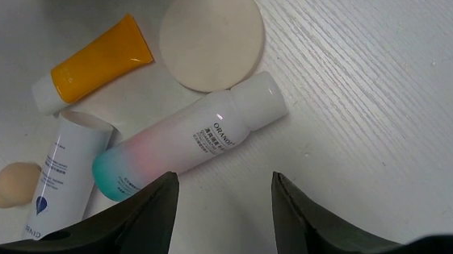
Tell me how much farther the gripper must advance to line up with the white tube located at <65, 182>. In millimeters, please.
Around 58 mm.
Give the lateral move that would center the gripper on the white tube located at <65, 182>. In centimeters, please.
Left: 14 cm.
